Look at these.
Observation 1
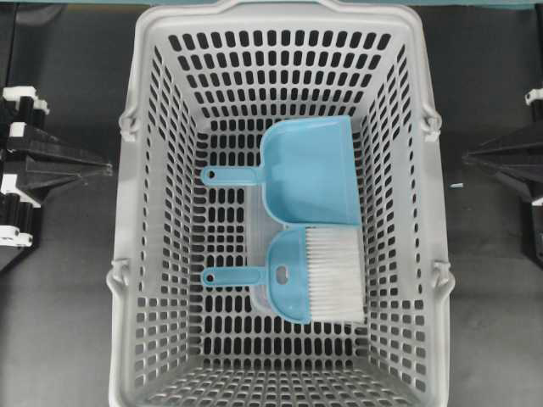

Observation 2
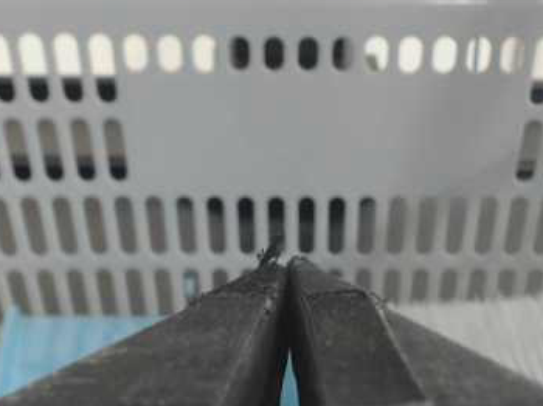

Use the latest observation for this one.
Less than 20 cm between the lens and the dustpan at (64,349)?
No
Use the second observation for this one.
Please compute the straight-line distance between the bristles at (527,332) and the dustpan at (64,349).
About 23 cm
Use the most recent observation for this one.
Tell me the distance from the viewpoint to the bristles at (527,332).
About 50 cm
